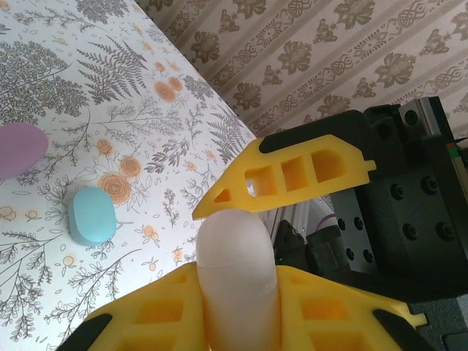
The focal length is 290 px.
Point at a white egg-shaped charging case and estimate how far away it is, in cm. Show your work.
Position in the image: (236, 256)
Opposite edges: (200, 284), (276, 276)
Apparent size = √((276 - 200)² + (284 - 276)²) = 76 px
Actual size ≈ 2.0 cm
Distance from the camera = focal length · actual size / apparent size = 290 · 2.0 / 76 = 7.6 cm
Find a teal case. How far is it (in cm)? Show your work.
Position in the image: (92, 214)
Opposite edges: (92, 186), (92, 246)
Apparent size = 246 - 186 = 60 px
Actual size ≈ 6.0 cm
Distance from the camera = focal length · actual size / apparent size = 290 · 6.0 / 60 = 29.0 cm
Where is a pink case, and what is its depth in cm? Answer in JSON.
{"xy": [19, 149], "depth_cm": 25.8}
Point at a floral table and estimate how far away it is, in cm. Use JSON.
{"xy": [146, 110], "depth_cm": 43.5}
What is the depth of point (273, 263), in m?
0.077
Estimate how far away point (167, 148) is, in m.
0.429
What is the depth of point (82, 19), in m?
0.424
